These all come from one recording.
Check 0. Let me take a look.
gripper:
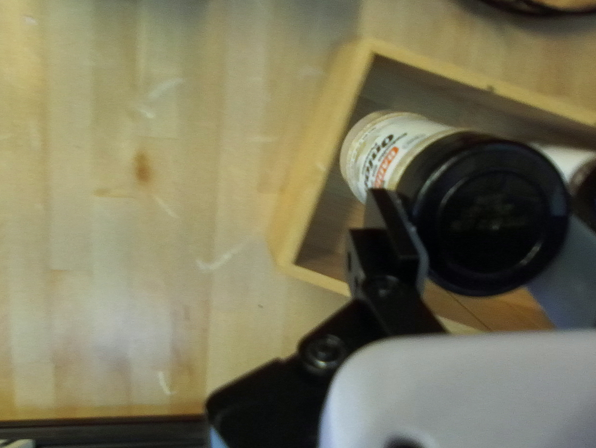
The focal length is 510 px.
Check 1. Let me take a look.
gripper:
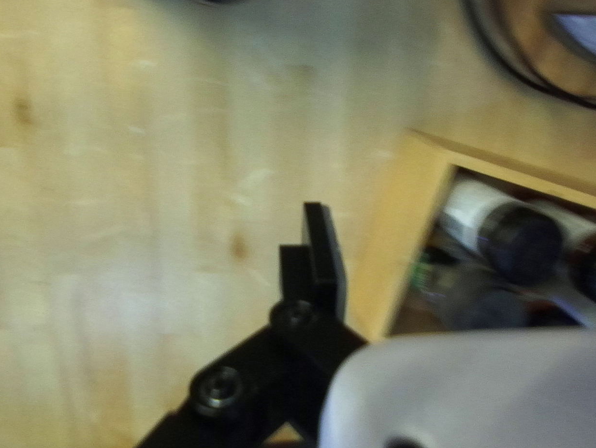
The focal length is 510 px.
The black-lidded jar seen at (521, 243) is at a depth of 30 cm.
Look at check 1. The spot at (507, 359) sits 9 cm from the camera.
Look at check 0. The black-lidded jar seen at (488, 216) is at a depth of 14 cm.
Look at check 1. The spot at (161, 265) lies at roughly 38 cm from the camera.
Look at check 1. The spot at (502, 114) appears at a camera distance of 39 cm.
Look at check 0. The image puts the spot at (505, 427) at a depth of 8 cm.
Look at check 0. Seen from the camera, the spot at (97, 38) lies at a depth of 31 cm.
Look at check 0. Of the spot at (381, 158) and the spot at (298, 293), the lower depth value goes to the spot at (381, 158).
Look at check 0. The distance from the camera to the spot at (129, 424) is 38 cm.
